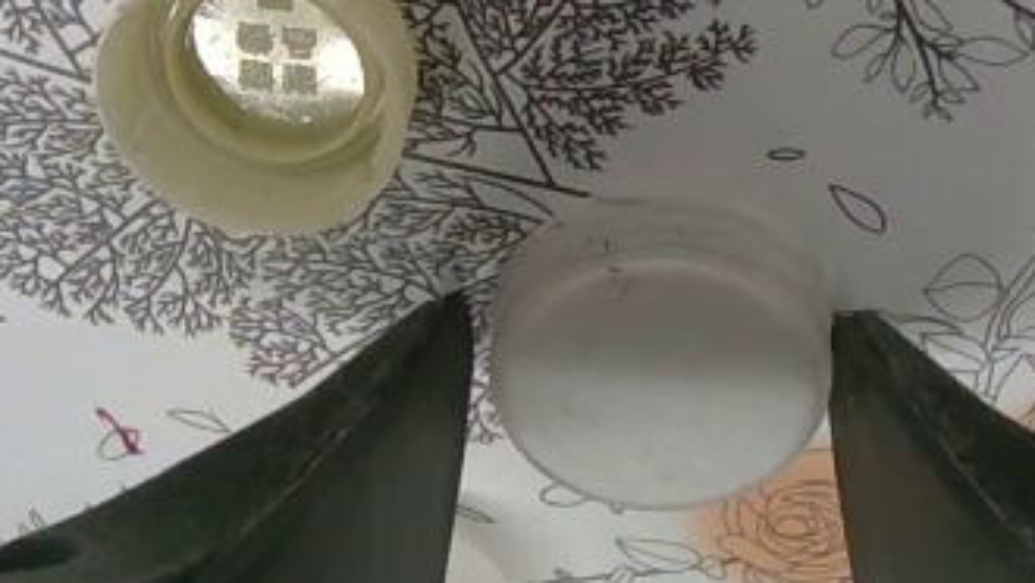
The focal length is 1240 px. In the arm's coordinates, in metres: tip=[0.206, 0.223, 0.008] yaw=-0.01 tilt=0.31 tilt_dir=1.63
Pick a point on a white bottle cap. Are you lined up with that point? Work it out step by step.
White bottle cap: at (663, 355)
Going straight down, the gripper lands at: (644, 329)
Error right in the image ≈ 0.003 m
Error up in the image ≈ 0.003 m
Image right, in the arm's axes = (cos(yaw), sin(yaw)) = (cos(-0.01), sin(-0.01)) = (1.000, -0.010)
Image up, in the arm's axes = (-sin(yaw), cos(yaw)) = (0.010, 1.000)
Move = error right × image right + error up × image up = 0.003 × (1.000, -0.010) + 0.003 × (0.010, 1.000) = (0.003, 0.003) m
New position = tip + move = (0.206, 0.223) + (0.003, 0.003) = (0.209, 0.226) m
Distance to move = √(0.003² + 0.003²) = 0.004 m
Lined up (within 0.02 m)? 0.004 < 0.02, so yes
